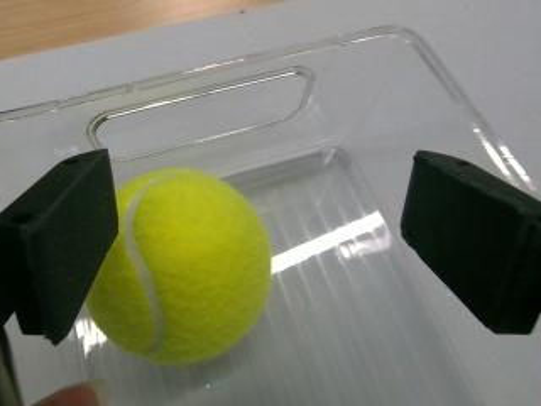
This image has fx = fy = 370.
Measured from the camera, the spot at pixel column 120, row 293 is 10.7 centimetres away.
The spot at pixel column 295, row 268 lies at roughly 17.0 centimetres from the camera.
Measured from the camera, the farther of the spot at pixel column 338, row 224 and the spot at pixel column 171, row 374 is the spot at pixel column 338, row 224.
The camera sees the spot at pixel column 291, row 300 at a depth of 16.4 centimetres.
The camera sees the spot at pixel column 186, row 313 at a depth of 10.8 centimetres.
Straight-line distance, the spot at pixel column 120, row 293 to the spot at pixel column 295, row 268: 8.5 centimetres.
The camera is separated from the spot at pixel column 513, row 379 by 16.2 centimetres.
